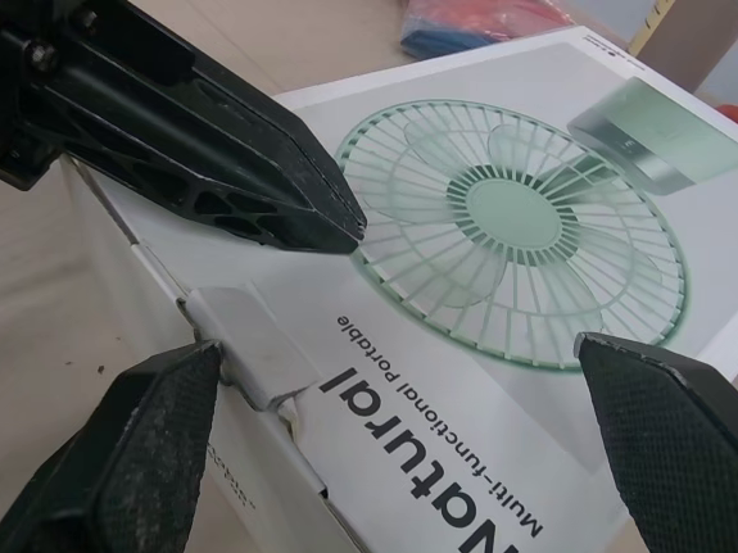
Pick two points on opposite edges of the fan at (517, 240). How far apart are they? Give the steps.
Physical size ≈ 10.5 cm
Opposite edges: (339, 151), (677, 320)
Apparent size = √((677 − 339)² + (320 − 151)²) = 378 px
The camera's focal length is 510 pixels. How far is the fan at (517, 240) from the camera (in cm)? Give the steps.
Depth = focal length × physical size / apparent size = 510 × 10.5 / 378 = 14.2 cm
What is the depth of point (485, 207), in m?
0.146
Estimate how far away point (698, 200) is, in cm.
17.2
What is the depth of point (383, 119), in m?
0.161
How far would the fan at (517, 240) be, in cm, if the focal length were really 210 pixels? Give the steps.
Depth = focal length × physical size / apparent size = 210 × 10.5 / 378 = 5.8 cm
